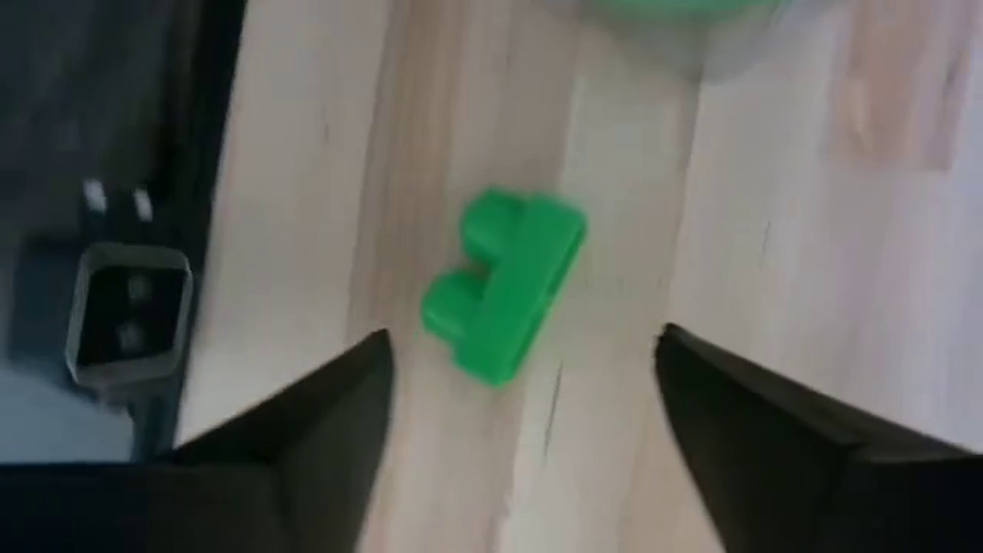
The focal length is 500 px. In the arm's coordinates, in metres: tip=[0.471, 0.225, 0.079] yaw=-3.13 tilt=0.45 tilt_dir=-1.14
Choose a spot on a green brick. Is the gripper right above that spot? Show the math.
Green brick: pixel (503, 284)
Going straight down, the gripper lands at: (558, 332)
Error right in the picture ≈ -0.018 m
Error up in the picture ≈ 0.017 m
Picture right, in the arm's axes = (cos(yaw), sin(yaw)) = (cos(-3.13), sin(-3.13)) = (-1.000, -0.012)
Picture up, in the arm's axes = (-sin(yaw), cos(yaw)) = (0.012, -1.000)
Move = error right * picture right + error up * picture up = -0.018 * (-1.000, -0.012) + 0.017 * (0.012, -1.000) = (0.018, -0.017) m
Goal = tip + move = (0.471, 0.225) + (0.018, -0.017) = (0.489, 0.208) m
Distance to move = sqrt(0.018^2 + (-0.017)^2) = 0.025 m
Lined up (within 0.02 m)? 0.025 >= 0.02, so no
